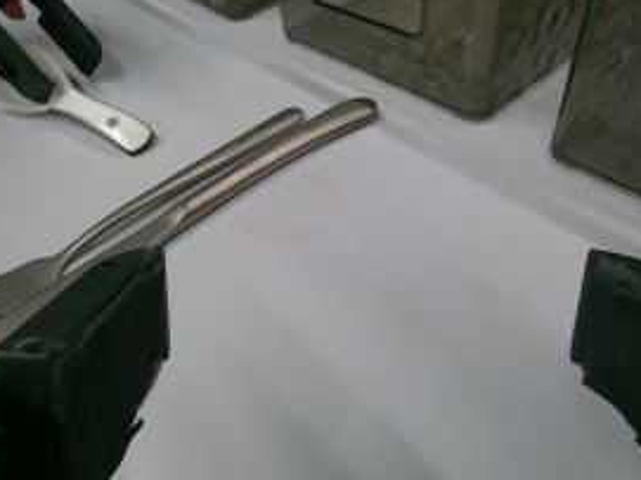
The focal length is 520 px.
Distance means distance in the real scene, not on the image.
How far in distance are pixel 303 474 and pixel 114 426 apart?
0.271 feet

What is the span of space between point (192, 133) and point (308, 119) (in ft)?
0.193

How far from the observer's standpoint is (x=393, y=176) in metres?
0.219

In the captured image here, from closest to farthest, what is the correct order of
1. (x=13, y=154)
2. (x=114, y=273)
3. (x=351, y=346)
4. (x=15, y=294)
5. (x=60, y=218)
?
(x=114, y=273) → (x=351, y=346) → (x=15, y=294) → (x=60, y=218) → (x=13, y=154)

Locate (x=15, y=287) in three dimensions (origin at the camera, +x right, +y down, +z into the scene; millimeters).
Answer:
(-117, 18, 195)

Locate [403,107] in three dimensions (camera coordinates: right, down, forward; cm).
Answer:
(4.1, -6.5, 25.2)

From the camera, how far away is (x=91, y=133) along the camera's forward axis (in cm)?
27.1

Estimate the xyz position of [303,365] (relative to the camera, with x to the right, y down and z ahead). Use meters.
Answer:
(-0.005, 0.039, 0.163)

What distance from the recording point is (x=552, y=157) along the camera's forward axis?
0.215 meters

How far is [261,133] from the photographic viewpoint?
24.6 centimetres

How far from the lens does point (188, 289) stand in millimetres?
189

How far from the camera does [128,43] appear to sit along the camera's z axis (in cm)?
34.2

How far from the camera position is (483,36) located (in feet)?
0.691

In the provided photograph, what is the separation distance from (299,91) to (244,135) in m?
0.047

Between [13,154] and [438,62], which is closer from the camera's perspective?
[438,62]

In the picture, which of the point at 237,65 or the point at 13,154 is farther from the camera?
the point at 237,65

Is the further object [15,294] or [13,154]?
[13,154]

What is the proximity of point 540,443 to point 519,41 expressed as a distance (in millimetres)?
168

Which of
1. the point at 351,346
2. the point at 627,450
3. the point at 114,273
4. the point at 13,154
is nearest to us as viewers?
the point at 114,273

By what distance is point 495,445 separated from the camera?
13.9 cm

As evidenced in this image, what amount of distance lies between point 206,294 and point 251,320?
0.022 meters

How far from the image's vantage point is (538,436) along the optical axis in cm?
13.9
